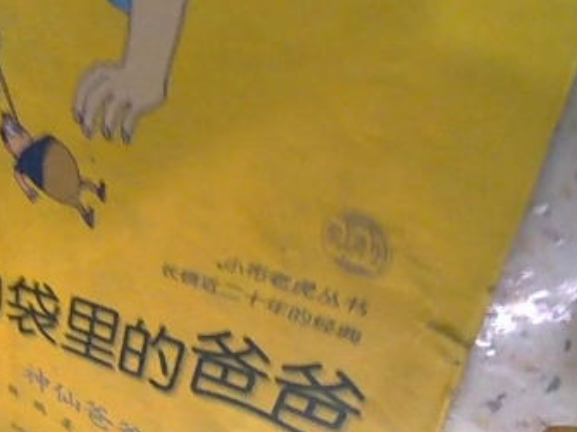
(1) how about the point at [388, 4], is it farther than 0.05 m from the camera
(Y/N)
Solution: Y
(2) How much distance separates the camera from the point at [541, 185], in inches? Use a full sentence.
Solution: The estimated depth of the point at [541, 185] from the camera is 3.7 in.
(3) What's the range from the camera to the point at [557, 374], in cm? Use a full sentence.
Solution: From the lens, the point at [557, 374] is about 10.5 cm away.
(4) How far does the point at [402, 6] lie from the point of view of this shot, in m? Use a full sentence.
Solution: In camera coordinates, the point at [402, 6] has a depth of 0.084 m.
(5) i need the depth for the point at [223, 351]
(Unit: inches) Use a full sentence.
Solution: Along the camera's viewing axis, the point at [223, 351] is 4.8 in out.
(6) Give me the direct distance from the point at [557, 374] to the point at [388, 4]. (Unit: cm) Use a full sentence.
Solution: The point at [557, 374] and the point at [388, 4] are 6.1 cm apart.
